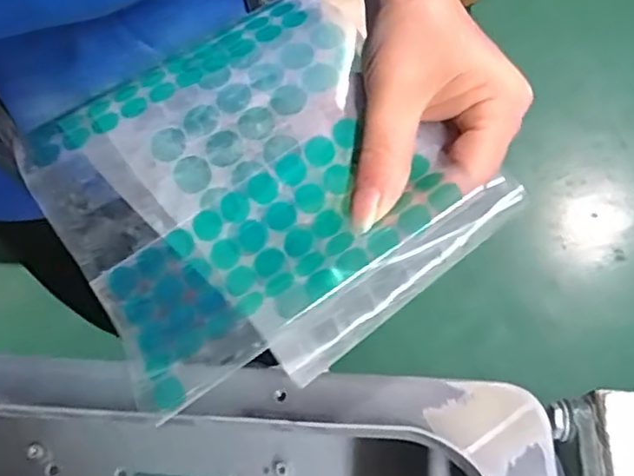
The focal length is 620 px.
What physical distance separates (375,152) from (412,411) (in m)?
0.109

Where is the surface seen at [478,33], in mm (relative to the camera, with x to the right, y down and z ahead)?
(61, -77, 228)

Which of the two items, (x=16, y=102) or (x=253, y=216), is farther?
(x=16, y=102)

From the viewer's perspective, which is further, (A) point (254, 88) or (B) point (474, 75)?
(A) point (254, 88)

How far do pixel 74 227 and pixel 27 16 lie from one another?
101mm

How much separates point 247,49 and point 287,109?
0.126ft

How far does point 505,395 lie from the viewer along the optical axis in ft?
0.844

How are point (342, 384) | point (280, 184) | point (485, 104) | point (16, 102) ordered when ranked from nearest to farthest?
1. point (485, 104)
2. point (280, 184)
3. point (342, 384)
4. point (16, 102)

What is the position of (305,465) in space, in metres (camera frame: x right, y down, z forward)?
(-0.006, 0.123, 0.352)

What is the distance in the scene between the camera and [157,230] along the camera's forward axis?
0.241 meters

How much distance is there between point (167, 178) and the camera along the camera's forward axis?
0.786 feet

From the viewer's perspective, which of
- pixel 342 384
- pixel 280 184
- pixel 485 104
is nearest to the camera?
pixel 485 104

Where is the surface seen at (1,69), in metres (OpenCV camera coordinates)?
(-0.185, -0.099, 0.356)

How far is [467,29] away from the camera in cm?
23.0

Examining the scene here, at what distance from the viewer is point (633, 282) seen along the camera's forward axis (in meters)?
1.613

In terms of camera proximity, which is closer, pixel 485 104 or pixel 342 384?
pixel 485 104

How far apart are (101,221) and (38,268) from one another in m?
0.408

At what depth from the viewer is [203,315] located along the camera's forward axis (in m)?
0.232

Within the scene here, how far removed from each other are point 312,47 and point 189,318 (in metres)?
0.118

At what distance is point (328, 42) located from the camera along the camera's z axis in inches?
9.90

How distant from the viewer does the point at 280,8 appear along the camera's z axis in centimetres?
26.8

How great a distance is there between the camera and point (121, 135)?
246mm

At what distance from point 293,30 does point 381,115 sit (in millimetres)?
65
